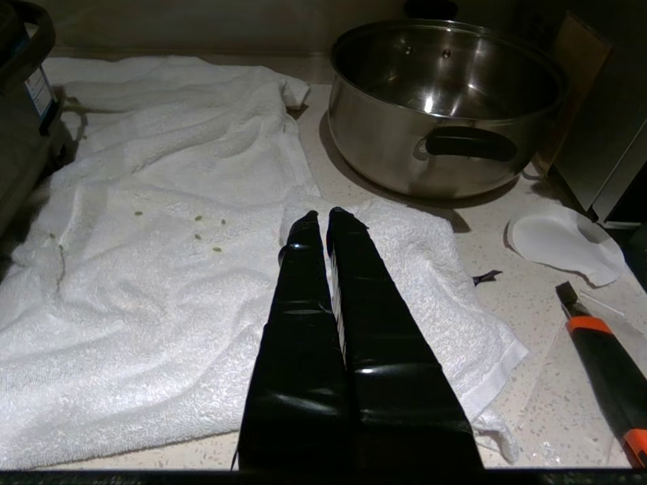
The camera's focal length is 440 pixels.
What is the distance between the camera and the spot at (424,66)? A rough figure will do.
It's 57 cm away.
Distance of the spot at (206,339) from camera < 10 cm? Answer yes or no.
no
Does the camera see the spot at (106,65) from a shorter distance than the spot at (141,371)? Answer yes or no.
no
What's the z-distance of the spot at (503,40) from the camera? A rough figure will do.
53 cm or so.
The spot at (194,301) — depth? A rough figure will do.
About 36 cm.
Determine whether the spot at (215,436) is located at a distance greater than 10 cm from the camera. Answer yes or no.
yes
